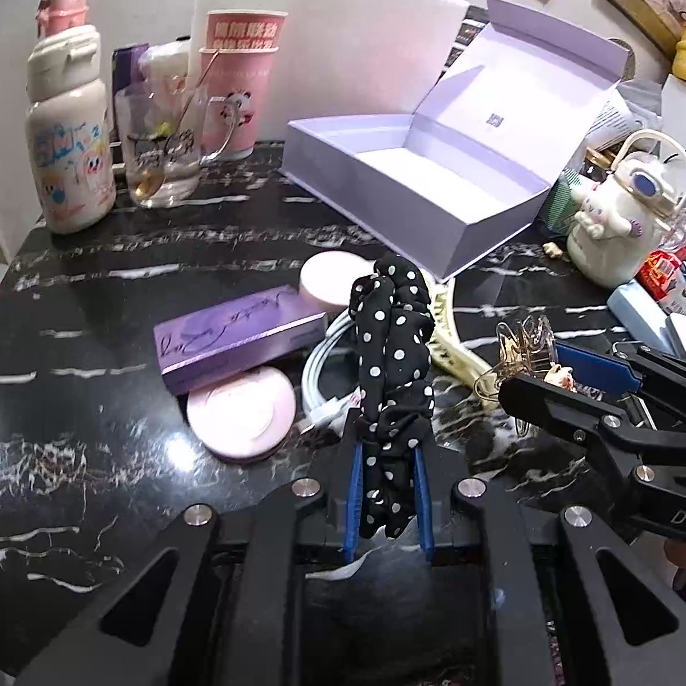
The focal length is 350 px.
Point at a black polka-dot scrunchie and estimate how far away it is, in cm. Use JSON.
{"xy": [393, 377], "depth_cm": 10.7}
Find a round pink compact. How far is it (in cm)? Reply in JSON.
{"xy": [240, 417], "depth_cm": 15.5}
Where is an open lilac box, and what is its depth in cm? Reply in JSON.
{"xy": [443, 188], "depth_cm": 40.3}
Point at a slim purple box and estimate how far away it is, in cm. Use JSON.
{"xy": [237, 337], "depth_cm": 15.9}
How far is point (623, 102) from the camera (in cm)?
41.5
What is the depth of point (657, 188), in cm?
24.9
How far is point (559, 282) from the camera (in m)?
0.336
